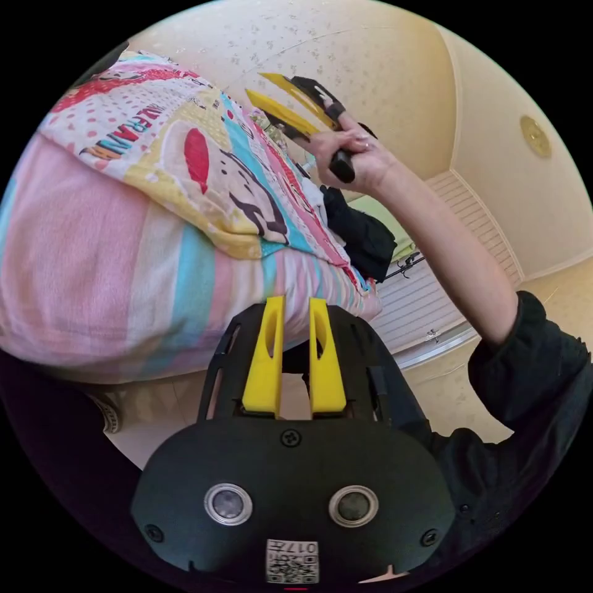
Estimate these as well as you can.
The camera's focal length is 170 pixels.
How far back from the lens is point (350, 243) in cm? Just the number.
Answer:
73
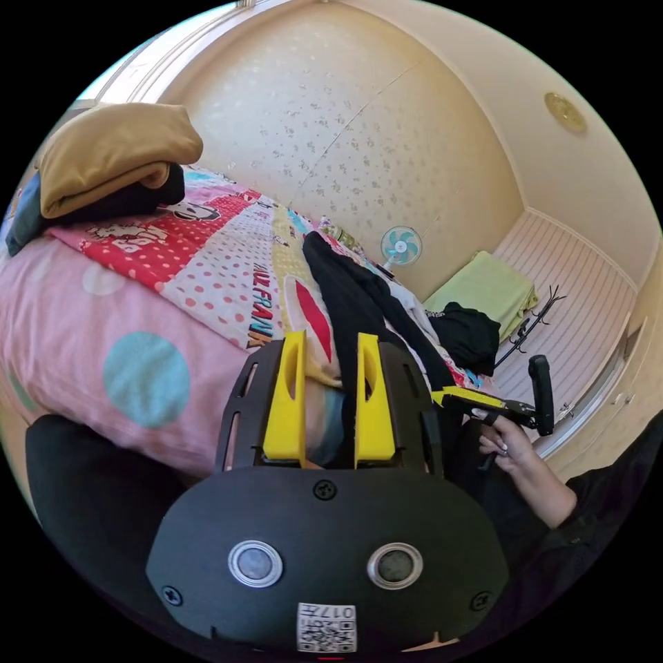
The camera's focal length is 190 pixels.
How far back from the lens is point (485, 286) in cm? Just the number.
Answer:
210
